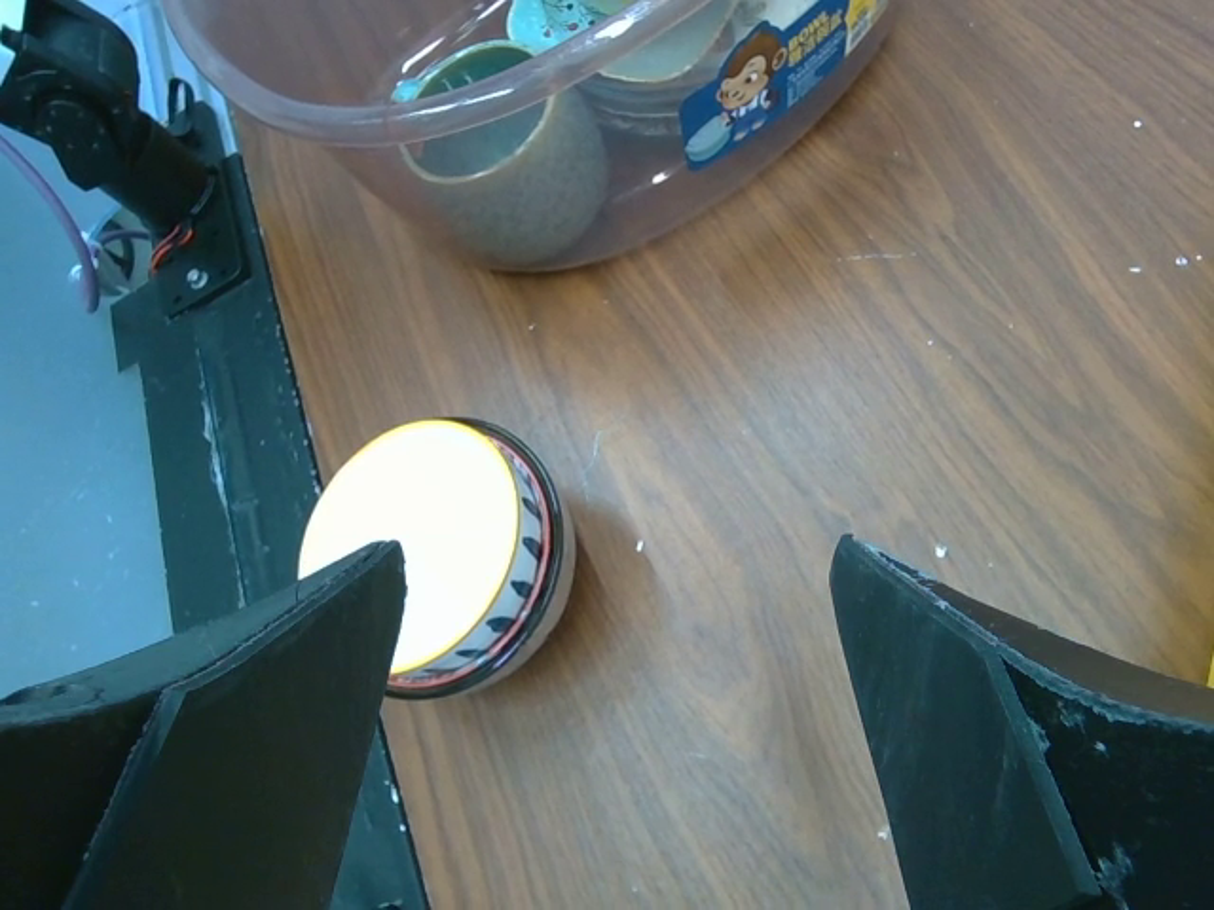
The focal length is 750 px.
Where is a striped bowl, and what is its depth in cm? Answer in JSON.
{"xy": [427, 550], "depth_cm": 30.9}
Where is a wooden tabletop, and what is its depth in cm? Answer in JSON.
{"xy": [911, 342], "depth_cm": 37.1}
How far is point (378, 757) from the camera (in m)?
0.379
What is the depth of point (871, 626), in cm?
12.5
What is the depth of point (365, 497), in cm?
33.1
